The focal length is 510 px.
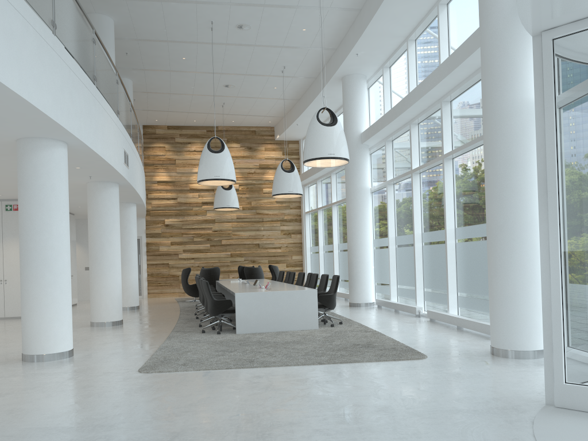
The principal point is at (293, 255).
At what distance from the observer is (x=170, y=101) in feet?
55.6

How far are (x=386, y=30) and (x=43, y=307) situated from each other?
8696 mm

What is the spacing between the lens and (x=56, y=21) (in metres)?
6.57

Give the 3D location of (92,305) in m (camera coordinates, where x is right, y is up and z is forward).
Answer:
(-4.32, -1.07, 10.89)

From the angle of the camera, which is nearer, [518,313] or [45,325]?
[518,313]

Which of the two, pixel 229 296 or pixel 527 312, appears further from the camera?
pixel 229 296

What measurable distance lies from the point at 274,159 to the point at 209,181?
31.4 ft

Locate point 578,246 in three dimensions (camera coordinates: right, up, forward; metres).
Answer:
(2.30, 0.07, 4.11)

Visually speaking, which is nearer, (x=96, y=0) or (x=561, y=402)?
(x=561, y=402)

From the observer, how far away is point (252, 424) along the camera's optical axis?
4.04 metres

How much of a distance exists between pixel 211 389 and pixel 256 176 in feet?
52.1

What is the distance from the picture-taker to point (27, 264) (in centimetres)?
703

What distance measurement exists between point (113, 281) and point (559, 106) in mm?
9232

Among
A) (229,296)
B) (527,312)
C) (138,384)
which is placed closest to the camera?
(138,384)

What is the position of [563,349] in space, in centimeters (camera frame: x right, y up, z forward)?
(222, -77, 419)

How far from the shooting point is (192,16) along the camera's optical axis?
11.2 m

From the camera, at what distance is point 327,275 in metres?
10.5

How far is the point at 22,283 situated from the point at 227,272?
13.1 metres

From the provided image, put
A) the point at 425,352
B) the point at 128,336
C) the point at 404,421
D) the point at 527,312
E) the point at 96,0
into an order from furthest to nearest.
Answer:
the point at 96,0 > the point at 128,336 > the point at 425,352 > the point at 527,312 > the point at 404,421

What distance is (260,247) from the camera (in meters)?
20.4

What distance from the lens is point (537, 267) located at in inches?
244

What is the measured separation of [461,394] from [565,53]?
10.0 ft

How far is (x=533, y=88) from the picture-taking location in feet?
20.5
